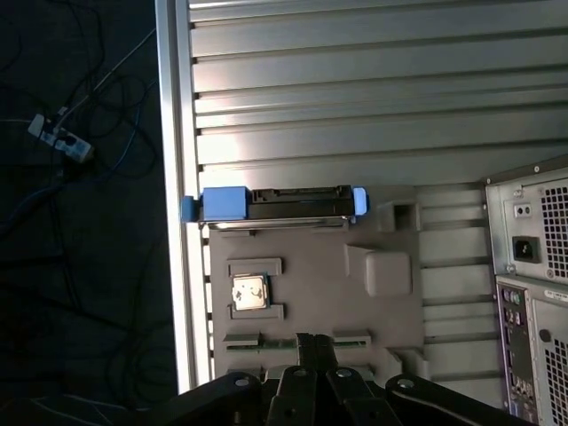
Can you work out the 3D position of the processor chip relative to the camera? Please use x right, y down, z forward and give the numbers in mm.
(-35, 76, 355)
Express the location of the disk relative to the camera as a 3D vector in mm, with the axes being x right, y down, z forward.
(-6, -8, 220)
